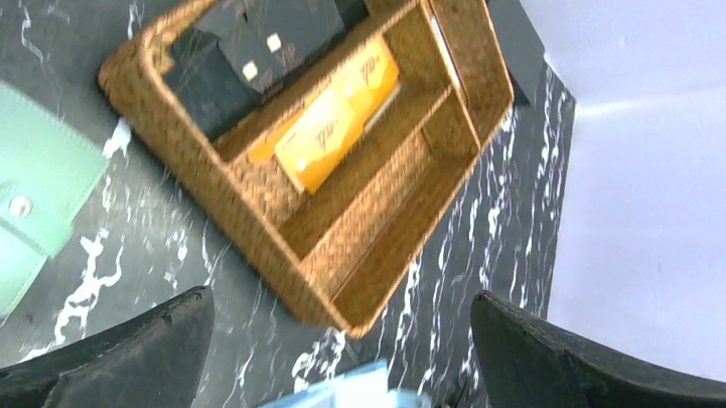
**Question:** State whether the woven brown basket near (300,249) appears left or right of the gripper.
**Answer:** Left.

**Question:** How far is it, along the gripper's heading, from the fingertips to the woven brown basket?
**Answer:** 11.9 cm.

